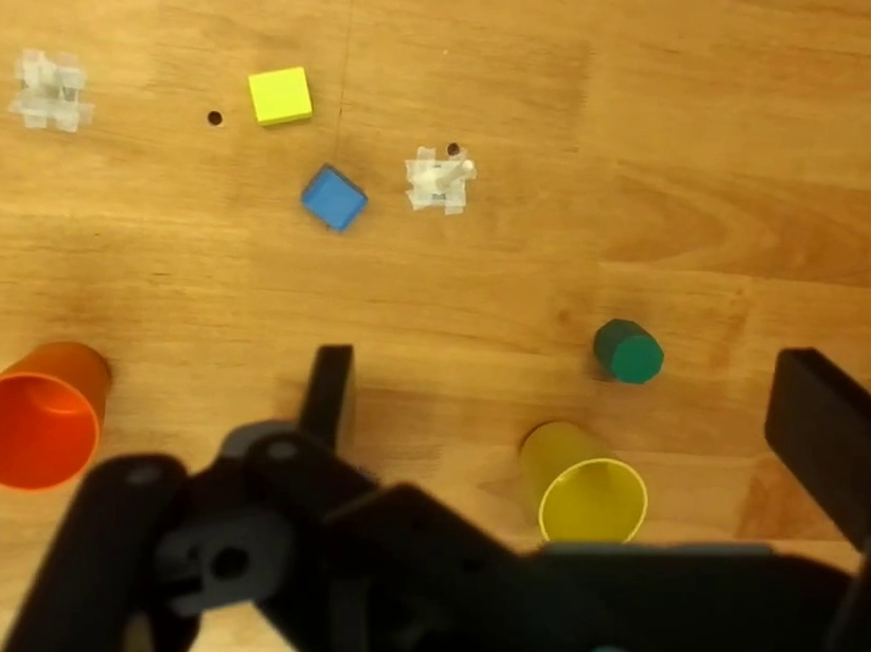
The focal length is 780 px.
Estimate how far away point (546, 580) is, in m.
0.079
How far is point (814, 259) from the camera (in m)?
0.597
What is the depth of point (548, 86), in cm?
53.1
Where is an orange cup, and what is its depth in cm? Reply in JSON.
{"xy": [35, 409], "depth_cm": 53.0}
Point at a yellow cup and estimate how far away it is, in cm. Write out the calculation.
Position in the image: (586, 491)
Endpoints: (523, 481), (642, 481)
Span in the image = 642 - 523 = 119 px
Actual span: about 8.3 cm
Depth = focal length * actual span / span in the image = 780 * 8.3 / 119 = 54.4 cm
